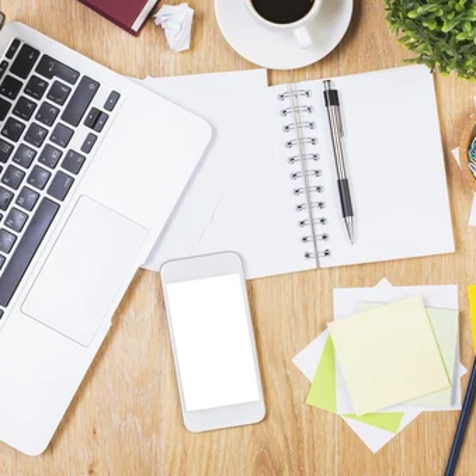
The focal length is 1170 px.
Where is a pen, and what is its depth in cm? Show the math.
Location: (339, 156)
Endpoints: (329, 80), (353, 243)
Apparent span = √((353 - 329)² + (243 - 80)²) = 165 px
Real span ≈ 13.6 cm
Distance from the camera = focal length · real span / apparent span = 1170 · 13.6 / 165 = 96.4 cm
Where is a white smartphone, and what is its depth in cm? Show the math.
Location: (212, 341)
Endpoints: (200, 257), (226, 426)
Apparent span = √((226 - 200)² + (426 - 257)²) = 171 px
Real span ≈ 14.1 cm
Distance from the camera = focal length · real span / apparent span = 1170 · 14.1 / 171 = 96.5 cm
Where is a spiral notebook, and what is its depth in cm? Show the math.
Location: (298, 173)
Endpoints: (191, 181), (444, 167)
Apparent span = √((444 - 191)² + (181 - 167)²) = 253 px
Real span ≈ 21.0 cm
Distance from the camera = focal length · real span / apparent span = 1170 · 21.0 / 253 = 97.1 cm
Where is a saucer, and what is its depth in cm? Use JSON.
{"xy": [282, 40], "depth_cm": 95.4}
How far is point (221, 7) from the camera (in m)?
0.955
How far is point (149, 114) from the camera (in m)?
0.962
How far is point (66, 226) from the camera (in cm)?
95.6
